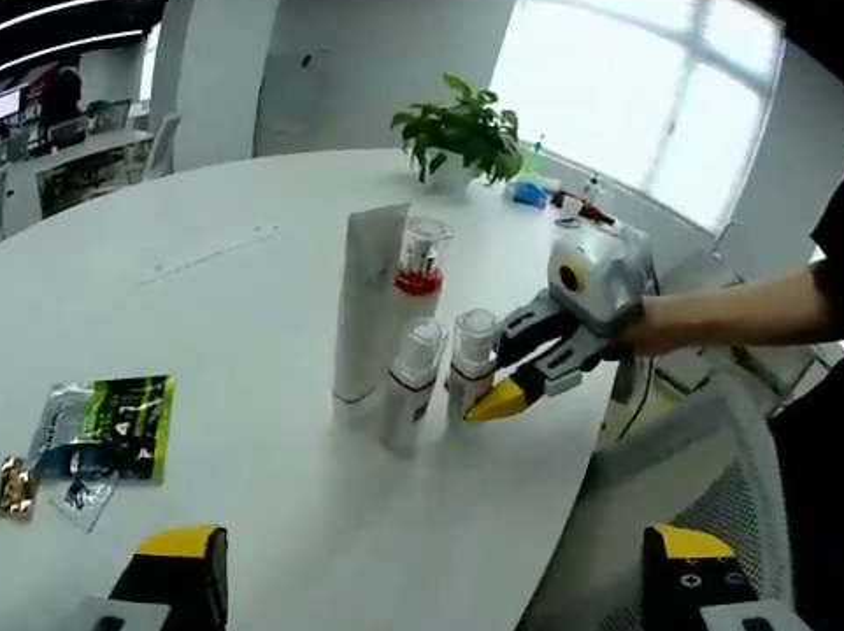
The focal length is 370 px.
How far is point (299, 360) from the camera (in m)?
0.366
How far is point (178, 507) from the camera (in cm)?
21.7
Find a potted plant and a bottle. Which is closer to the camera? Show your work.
Potted plant: pixel (458, 142), depth ≈ 87.4 cm
Bottle: pixel (414, 367), depth ≈ 24.8 cm
Depths: 24.8 < 87.4
Closer: bottle
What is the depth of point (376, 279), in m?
0.237
